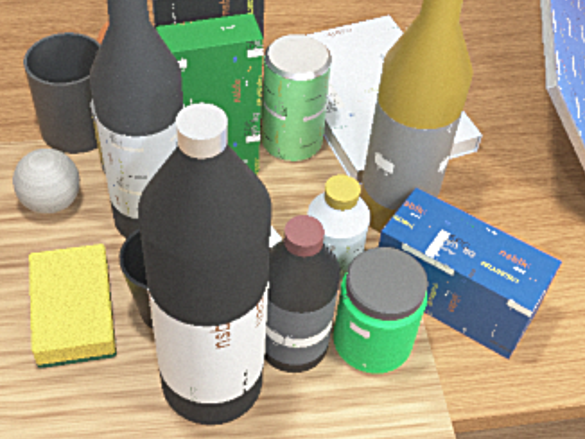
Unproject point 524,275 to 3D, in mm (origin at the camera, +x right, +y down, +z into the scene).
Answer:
(195, 47, 731)

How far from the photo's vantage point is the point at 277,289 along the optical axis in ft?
2.18

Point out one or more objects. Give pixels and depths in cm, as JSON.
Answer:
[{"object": "sponge", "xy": [70, 307], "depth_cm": 74.3}, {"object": "jar", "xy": [379, 309], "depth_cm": 67.8}, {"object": "bottle", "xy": [300, 296], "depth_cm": 66.1}]

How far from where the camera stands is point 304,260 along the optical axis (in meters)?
0.65

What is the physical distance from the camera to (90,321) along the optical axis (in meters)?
0.73

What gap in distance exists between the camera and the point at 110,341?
0.73 m

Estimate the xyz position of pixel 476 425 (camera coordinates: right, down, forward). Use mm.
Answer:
(158, 178, 748)

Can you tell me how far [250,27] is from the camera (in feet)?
2.50

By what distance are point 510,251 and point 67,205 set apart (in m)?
0.42

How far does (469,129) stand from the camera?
917 mm

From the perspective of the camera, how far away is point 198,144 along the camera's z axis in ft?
1.62

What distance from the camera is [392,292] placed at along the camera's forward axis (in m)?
0.69
